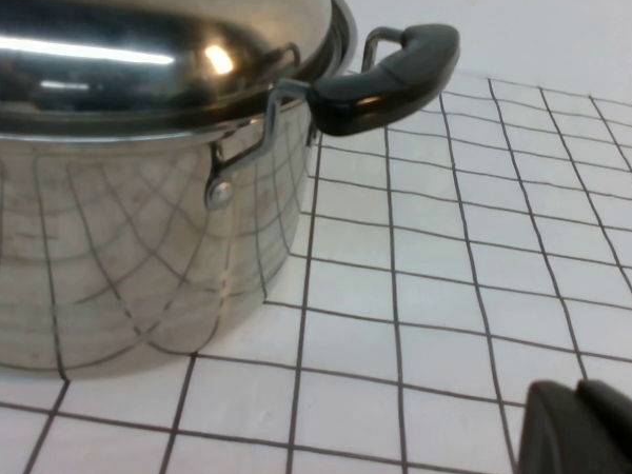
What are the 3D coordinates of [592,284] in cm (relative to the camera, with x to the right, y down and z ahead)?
(16.5, 2.9, 38.3)

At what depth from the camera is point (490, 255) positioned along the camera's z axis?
1.271ft

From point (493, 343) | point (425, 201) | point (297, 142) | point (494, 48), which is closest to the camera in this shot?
point (297, 142)

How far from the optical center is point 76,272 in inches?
8.84

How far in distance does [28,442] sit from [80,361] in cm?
3.6

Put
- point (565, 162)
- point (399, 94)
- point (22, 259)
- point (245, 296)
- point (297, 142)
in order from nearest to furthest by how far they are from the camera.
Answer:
point (399, 94) → point (22, 259) → point (297, 142) → point (245, 296) → point (565, 162)

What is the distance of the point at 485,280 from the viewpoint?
368mm

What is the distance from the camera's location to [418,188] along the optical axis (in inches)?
16.93

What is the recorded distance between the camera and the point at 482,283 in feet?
1.200

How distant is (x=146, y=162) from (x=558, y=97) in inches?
18.79

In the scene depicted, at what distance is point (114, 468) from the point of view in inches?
9.63

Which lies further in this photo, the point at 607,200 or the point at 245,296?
the point at 607,200

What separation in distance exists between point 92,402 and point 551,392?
209 mm

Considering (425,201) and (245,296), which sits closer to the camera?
(245,296)

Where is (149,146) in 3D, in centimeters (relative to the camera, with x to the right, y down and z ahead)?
(-4.9, -2.6, 19.0)

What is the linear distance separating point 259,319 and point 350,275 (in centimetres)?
6.3

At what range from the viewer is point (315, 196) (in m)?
0.403

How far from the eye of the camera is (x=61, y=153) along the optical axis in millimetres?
182

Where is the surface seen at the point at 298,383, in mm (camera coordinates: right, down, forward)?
(-8, 67, 290)

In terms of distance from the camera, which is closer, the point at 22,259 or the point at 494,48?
the point at 22,259

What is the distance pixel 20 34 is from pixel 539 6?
1.537 ft

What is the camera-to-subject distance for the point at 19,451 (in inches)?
9.56

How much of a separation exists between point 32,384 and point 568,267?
0.994 ft
